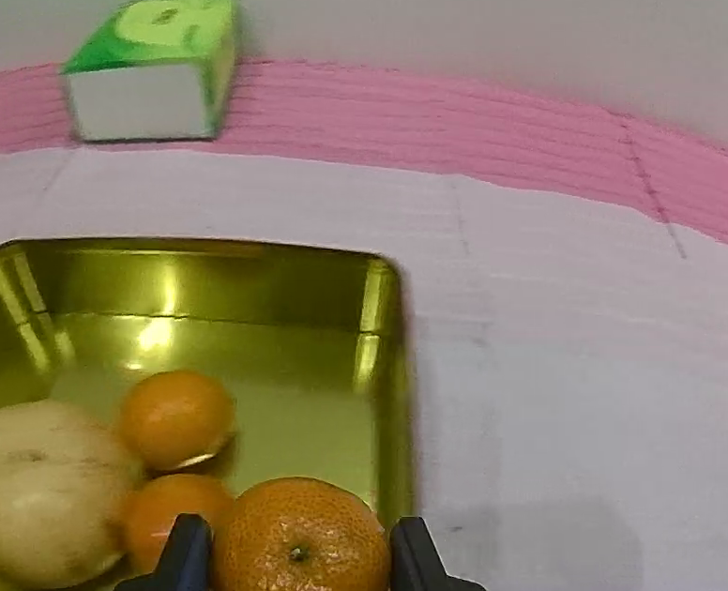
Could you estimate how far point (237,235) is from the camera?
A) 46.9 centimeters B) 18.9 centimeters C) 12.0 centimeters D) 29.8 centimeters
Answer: D
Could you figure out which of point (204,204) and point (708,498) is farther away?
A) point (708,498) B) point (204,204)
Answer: B
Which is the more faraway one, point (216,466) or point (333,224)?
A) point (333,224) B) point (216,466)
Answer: A
